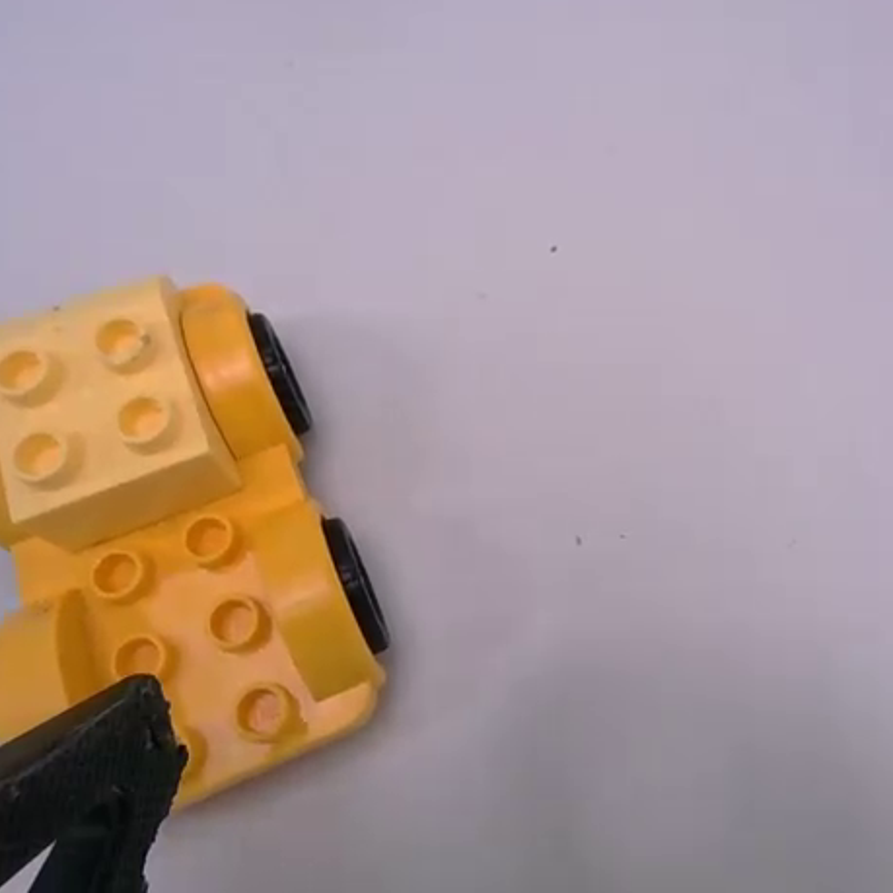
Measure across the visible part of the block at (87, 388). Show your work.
Actual size ≈ 4.1 cm
Endpoints: (60, 308), (135, 527)
Apparent size = √((135 - 60)² + (527 - 308)²) = 231 px
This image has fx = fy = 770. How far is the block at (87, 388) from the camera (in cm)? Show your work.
Distance = focal length × actual size / apparent size = 770 × 4.1 / 231 = 13.7 cm
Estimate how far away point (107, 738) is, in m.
0.082
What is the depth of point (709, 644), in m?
0.156
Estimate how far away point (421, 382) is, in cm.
17.6
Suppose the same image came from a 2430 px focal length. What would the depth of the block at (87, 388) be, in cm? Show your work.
Distance = focal length × actual size / apparent size = 2430 × 4.1 / 231 = 43.1 cm
